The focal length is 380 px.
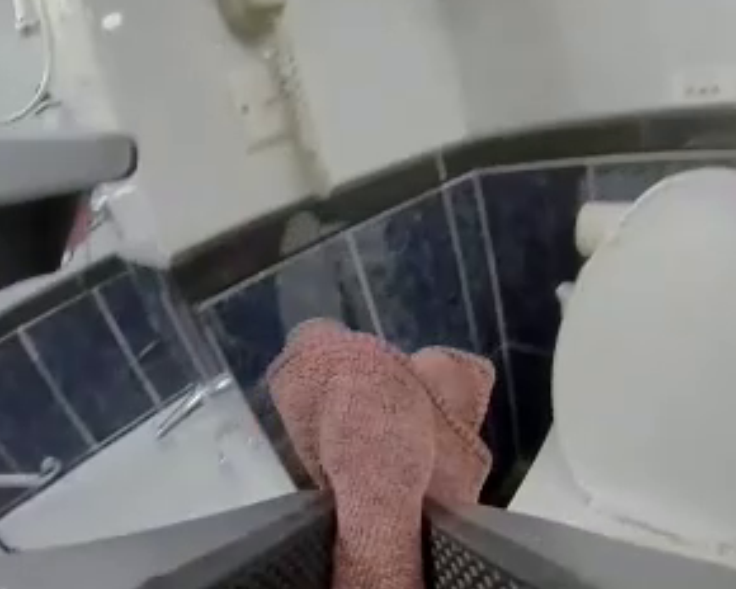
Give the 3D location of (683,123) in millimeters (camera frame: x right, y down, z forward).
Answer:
(439, -243, 417)

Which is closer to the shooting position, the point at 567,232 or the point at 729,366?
the point at 729,366

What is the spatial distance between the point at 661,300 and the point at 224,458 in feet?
3.142

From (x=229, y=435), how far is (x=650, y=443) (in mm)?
898

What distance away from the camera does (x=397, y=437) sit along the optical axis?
9.9cm

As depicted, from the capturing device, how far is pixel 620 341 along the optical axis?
41.8cm

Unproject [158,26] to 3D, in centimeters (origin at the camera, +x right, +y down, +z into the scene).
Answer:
(-22.9, -29.1, 34.2)

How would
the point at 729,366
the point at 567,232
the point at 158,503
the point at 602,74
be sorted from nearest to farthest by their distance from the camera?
the point at 729,366
the point at 602,74
the point at 567,232
the point at 158,503

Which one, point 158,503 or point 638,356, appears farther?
point 158,503

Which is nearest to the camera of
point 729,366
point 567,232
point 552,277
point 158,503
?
point 729,366

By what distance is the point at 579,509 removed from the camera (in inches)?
18.30

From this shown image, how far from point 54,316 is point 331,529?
1.140m

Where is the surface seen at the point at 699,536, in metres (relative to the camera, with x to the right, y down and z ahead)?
(0.423, 0.312, 0.344)

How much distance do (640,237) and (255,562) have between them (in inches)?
18.37

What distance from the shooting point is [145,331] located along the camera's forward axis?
3.444 ft

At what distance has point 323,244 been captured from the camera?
0.515 m

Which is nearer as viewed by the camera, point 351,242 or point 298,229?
point 298,229

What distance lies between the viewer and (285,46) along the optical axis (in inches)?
15.47

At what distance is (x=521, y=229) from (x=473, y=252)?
0.344 feet

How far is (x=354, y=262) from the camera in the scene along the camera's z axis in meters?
0.553

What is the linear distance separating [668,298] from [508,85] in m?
0.438

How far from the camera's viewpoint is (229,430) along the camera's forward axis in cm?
92.6

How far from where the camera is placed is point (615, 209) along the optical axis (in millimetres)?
516
